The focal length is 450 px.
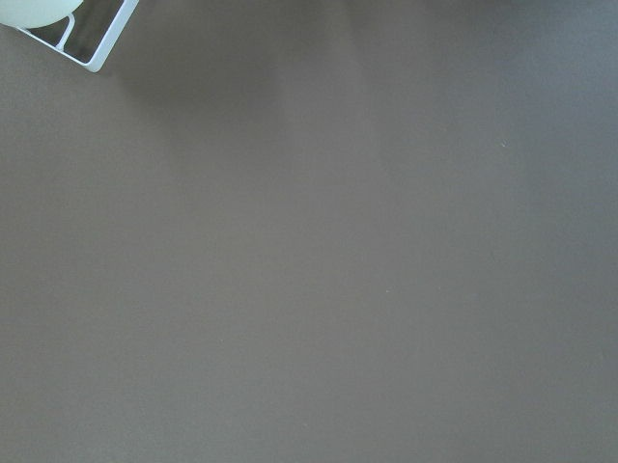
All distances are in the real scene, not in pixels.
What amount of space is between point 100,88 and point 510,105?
0.300 metres

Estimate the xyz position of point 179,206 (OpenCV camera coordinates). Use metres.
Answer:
(-0.095, -0.020, 0.329)

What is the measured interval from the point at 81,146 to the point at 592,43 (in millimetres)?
384

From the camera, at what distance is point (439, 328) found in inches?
12.95

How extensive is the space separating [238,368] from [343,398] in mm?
81

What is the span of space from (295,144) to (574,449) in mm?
306

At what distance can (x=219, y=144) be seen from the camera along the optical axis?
32.9 cm

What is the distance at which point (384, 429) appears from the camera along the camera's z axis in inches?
13.04

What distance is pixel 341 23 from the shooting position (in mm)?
329

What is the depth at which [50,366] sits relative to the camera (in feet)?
1.078

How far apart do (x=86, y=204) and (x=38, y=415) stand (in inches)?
6.29

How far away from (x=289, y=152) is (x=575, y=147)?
0.686ft

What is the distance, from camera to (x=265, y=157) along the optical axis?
330 mm

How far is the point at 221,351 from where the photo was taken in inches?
13.00

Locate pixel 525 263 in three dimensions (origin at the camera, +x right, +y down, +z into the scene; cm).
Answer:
(15.7, 2.2, 32.7)

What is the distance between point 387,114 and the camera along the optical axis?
0.329 metres

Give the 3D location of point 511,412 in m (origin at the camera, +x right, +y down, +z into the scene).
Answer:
(0.149, 0.132, 0.331)

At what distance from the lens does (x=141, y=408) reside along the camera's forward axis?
330 millimetres
